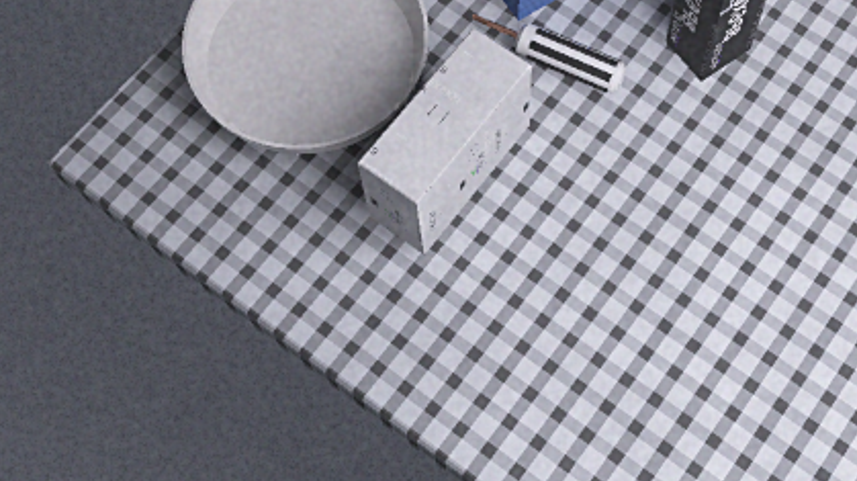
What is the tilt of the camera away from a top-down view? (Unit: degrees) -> About 21°
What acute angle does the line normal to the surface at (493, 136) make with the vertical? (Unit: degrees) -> About 90°
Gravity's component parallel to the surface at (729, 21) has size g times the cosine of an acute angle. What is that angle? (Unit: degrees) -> About 0°
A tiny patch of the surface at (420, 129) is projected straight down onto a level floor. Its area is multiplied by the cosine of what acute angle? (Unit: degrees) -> About 0°
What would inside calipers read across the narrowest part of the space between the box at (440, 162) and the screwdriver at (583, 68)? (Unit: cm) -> About 3.3 centimeters
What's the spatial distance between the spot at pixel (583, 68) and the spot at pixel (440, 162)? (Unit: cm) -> About 13.7 centimeters
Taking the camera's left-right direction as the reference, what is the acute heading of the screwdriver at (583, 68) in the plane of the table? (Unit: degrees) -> About 27°
